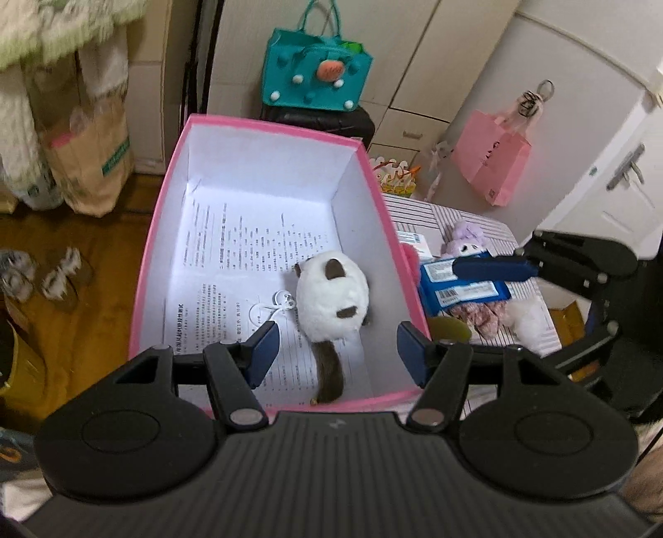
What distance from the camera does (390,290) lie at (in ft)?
0.868

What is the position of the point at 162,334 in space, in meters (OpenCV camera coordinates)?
(-0.147, 0.068, 0.230)

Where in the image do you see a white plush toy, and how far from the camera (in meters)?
[332, 300], 0.256 meters

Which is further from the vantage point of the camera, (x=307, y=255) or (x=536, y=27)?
(x=536, y=27)

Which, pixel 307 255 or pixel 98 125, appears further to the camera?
pixel 98 125

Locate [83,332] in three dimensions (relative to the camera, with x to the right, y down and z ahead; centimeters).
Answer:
(-80.2, 24.6, 72.4)

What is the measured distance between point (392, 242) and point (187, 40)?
1.152 m

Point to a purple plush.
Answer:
(465, 244)

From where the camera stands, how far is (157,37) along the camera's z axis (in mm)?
699

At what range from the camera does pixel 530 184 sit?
0.862 m

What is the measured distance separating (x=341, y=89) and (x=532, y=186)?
2.252 ft

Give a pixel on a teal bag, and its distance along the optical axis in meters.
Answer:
[317, 77], 0.742 meters

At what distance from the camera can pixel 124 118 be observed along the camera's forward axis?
78.2 cm

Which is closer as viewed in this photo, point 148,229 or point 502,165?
point 502,165

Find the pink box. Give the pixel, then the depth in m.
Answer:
[265,124], 0.304 m

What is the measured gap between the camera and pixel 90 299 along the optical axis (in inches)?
31.08

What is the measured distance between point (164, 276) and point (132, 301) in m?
0.812

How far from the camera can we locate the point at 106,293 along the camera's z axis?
32.54 inches

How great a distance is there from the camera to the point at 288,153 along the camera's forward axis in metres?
0.338

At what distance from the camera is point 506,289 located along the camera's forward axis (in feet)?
1.196

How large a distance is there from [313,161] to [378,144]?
981 mm
